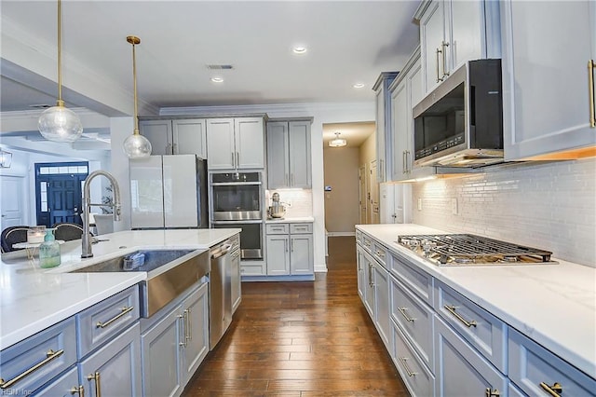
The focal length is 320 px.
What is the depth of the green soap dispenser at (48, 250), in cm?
159.3
